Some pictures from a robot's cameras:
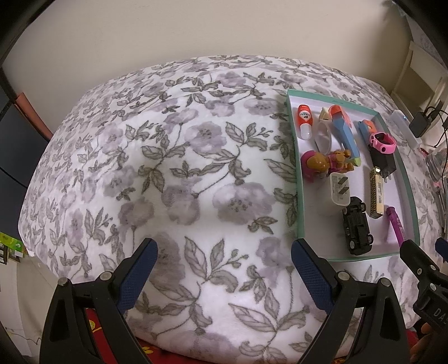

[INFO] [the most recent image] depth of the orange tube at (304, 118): 24.5 cm
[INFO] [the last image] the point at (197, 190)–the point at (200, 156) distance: 5.8 cm
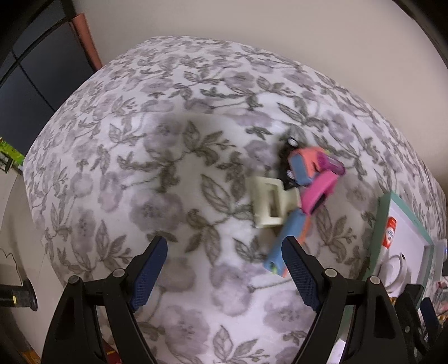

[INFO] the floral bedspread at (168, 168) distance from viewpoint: 22.3 cm
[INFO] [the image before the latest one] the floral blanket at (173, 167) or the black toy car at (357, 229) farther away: the floral blanket
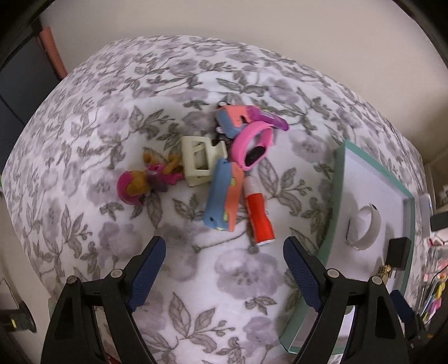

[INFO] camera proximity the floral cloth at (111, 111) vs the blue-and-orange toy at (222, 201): the blue-and-orange toy
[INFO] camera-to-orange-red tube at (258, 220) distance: 16.9 cm
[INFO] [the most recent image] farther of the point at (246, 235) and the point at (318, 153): the point at (318, 153)
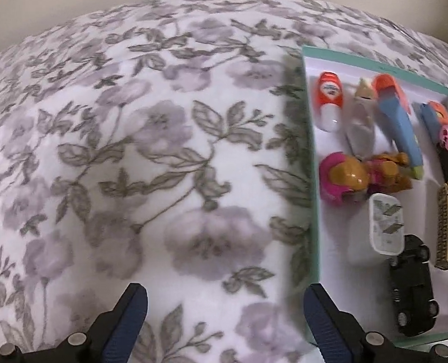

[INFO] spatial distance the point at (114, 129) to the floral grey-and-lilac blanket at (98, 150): 2.9 cm
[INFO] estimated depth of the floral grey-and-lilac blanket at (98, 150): 24.1 cm
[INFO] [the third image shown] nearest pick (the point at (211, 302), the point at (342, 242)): the point at (211, 302)
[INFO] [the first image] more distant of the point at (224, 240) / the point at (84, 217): the point at (84, 217)
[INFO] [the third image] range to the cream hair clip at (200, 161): 18.4 cm
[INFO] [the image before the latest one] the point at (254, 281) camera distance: 17.0 cm
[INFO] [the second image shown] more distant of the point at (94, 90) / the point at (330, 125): the point at (94, 90)
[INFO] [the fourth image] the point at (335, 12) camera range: 37.8 cm
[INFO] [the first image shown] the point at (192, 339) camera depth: 15.1 cm
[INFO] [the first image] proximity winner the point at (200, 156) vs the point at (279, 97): the point at (200, 156)
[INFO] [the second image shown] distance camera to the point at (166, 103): 27.0 cm
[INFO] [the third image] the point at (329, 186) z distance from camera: 21.2 cm
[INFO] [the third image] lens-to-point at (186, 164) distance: 17.7 cm
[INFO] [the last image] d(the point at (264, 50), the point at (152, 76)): 14.5 cm
